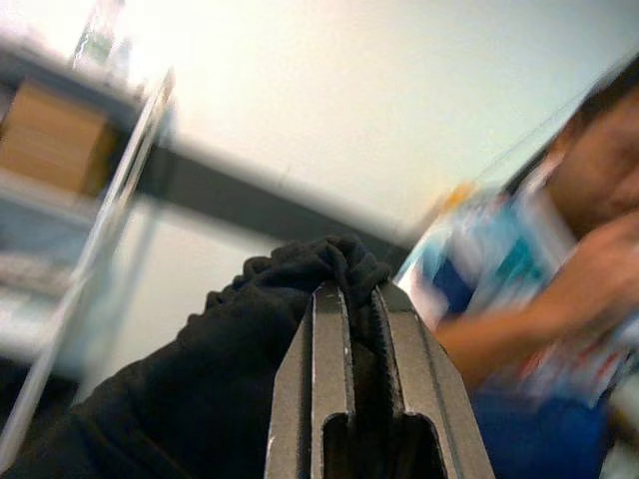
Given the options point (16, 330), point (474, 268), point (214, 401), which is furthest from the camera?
point (16, 330)

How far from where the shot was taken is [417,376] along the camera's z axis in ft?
0.230

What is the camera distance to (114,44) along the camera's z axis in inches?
45.70

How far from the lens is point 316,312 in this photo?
84mm

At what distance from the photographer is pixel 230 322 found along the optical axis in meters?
0.112

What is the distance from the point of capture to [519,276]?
0.565 meters

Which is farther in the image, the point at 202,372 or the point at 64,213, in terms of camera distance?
the point at 64,213

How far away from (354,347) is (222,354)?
3.9cm

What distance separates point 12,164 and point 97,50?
1.443ft

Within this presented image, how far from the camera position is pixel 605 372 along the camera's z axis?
579 millimetres

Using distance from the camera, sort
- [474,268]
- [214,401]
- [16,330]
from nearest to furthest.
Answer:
[214,401]
[474,268]
[16,330]

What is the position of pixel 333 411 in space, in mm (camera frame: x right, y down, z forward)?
(2, 28, 63)

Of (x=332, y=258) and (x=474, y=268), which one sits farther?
(x=474, y=268)

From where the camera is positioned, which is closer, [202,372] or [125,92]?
[202,372]

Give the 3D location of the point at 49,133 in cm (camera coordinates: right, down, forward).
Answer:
(-64.4, -23.9, 93.8)

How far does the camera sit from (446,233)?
0.612 m

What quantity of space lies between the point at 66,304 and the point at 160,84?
636mm

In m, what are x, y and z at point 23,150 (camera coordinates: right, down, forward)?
(-0.692, -0.195, 0.920)

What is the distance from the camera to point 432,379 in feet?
0.229

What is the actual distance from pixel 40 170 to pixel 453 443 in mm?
1122

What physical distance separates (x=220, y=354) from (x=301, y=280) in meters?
0.029

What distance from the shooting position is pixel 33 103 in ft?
3.035

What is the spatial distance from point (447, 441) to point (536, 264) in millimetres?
581
